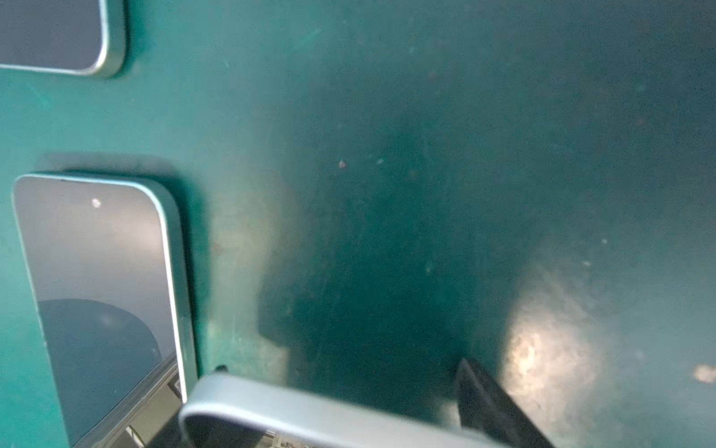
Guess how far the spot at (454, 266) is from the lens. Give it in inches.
3.7 in.
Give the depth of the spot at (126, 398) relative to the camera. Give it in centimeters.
12.5 cm.
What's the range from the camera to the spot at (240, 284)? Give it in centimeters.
Roughly 11.0 cm from the viewpoint.
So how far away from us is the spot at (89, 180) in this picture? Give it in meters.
Around 0.099 m.
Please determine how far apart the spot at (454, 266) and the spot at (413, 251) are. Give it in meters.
Looks like 0.013 m.
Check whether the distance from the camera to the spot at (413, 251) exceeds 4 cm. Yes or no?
Yes.
